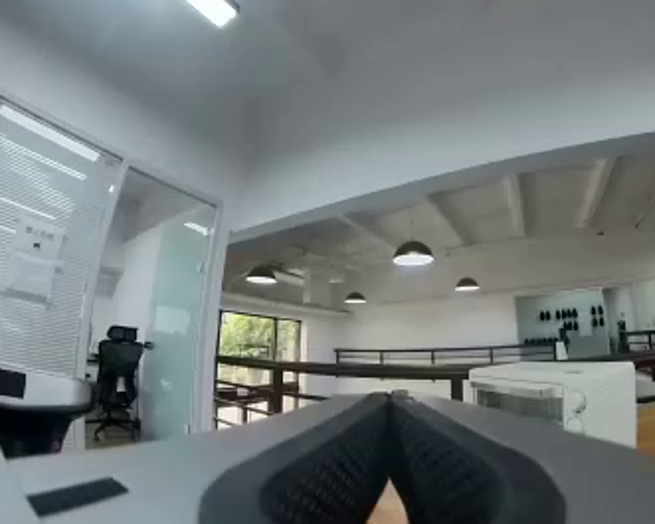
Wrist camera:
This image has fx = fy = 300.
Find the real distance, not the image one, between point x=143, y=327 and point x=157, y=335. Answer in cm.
About 35.9 cm

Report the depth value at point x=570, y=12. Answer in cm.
About 134.2 cm

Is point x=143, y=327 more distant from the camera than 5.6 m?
Nope

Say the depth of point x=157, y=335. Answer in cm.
About 285.1 cm

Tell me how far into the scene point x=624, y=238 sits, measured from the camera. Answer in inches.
About 168.8 in

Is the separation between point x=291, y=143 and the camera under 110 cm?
Nope

